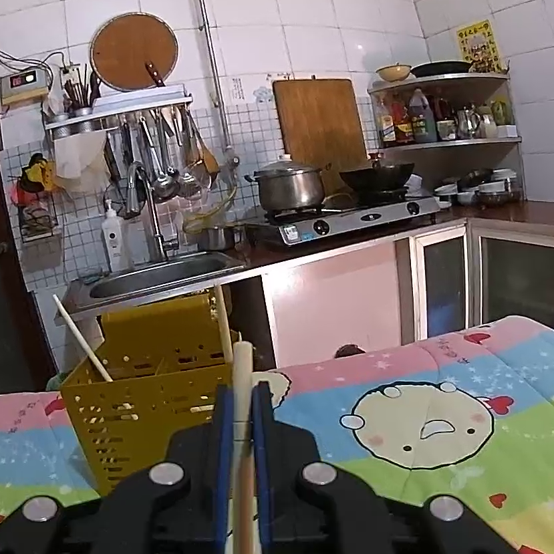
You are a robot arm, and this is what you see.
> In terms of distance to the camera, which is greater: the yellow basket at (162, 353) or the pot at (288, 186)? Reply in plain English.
It's the pot.
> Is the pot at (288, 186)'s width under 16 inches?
yes
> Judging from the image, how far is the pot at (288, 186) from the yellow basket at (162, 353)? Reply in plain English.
I'd say 44.7 inches.
